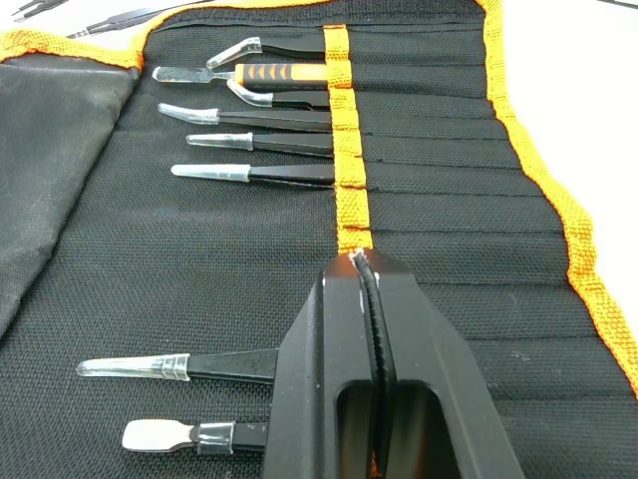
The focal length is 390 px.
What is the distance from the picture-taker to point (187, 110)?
0.150 m

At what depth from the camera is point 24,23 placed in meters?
0.196

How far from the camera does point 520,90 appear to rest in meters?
0.170

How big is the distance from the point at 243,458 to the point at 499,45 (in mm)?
194

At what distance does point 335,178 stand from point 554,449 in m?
0.092

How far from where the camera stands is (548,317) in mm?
103

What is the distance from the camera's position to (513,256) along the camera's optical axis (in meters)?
0.113

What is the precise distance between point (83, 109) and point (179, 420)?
0.398 ft

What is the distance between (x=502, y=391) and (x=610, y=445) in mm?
24

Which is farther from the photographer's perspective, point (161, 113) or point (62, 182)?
point (161, 113)

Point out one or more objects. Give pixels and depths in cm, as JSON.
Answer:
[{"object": "open tool roll", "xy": [199, 279], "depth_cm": 10.8}]

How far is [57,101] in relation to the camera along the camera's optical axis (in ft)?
0.475

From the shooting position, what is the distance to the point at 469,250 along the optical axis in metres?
0.113

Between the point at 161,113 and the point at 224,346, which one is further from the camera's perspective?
the point at 161,113

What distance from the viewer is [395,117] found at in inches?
6.03

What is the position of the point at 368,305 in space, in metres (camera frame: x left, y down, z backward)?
(-0.009, 0.012, -0.072)

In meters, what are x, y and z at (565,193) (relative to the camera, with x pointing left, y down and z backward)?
(-0.080, -0.015, -0.127)

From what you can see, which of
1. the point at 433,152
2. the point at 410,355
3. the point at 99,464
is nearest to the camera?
the point at 410,355
